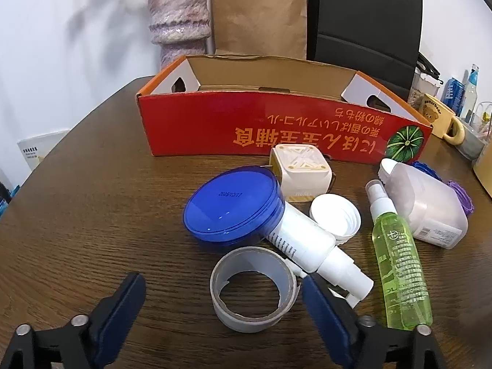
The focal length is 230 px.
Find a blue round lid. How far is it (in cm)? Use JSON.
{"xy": [241, 204], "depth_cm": 13.2}
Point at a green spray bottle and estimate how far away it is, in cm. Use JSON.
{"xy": [401, 272], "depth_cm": 10.2}
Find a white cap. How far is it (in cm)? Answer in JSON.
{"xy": [338, 268], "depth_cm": 11.4}
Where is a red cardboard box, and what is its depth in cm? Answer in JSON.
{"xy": [205, 104], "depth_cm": 17.4}
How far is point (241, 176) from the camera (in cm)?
15.5
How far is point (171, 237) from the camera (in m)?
0.157
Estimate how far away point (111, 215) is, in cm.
17.2
